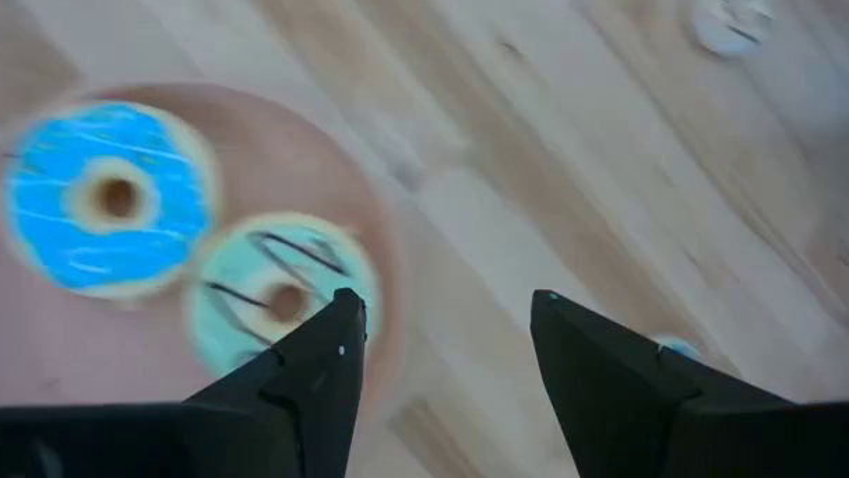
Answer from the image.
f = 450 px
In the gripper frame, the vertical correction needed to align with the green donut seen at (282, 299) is 1.5 inches down.
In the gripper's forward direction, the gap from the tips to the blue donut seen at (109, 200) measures 3.0 inches.
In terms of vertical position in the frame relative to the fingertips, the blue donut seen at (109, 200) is further up.
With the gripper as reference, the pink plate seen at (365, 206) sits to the left.
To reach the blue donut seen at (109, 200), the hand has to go left.
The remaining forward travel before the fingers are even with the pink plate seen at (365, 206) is 5.0 inches.
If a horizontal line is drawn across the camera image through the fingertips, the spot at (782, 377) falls below it.
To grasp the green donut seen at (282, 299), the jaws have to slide left.
